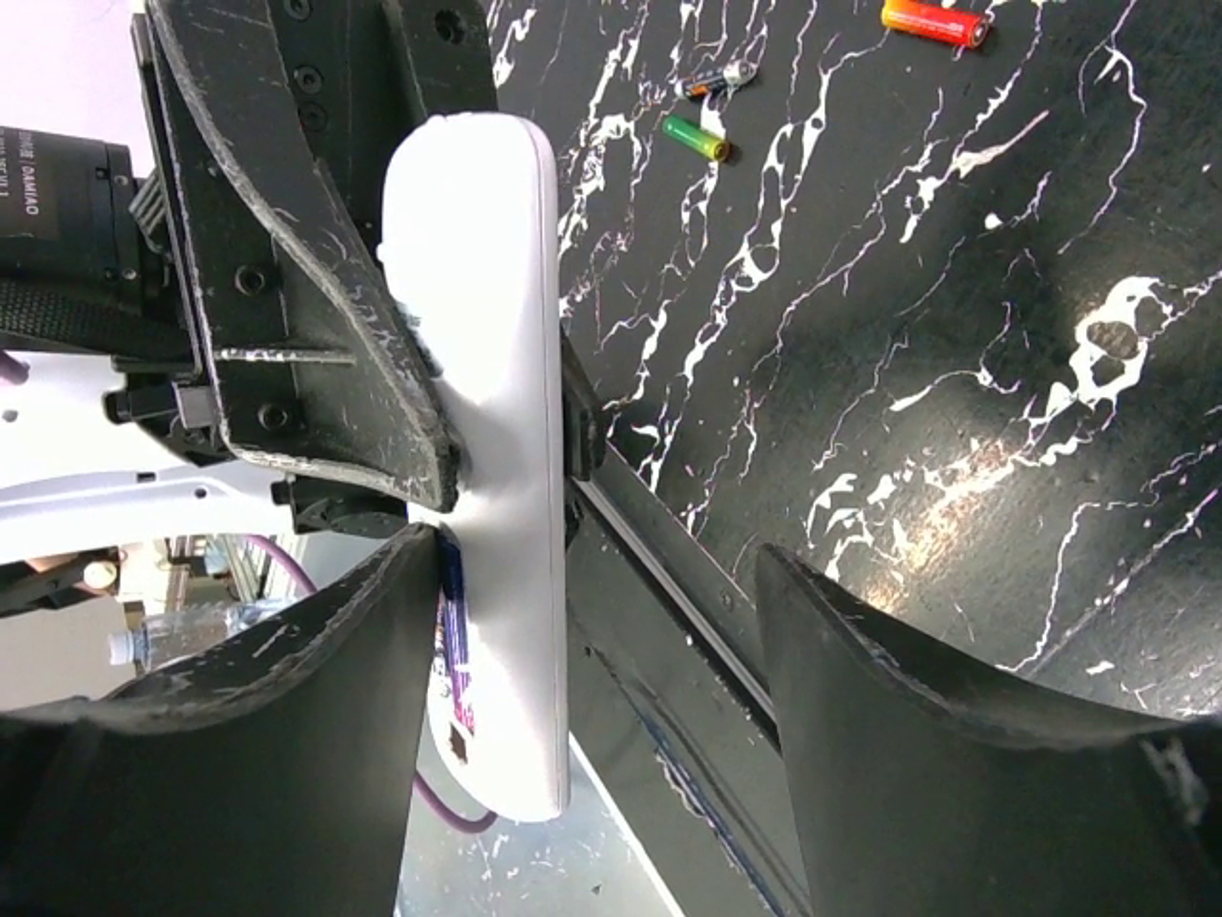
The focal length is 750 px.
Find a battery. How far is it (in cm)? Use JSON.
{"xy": [736, 75], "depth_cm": 35.7}
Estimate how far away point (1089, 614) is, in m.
0.256
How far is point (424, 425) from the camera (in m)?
0.119
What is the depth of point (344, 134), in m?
0.169
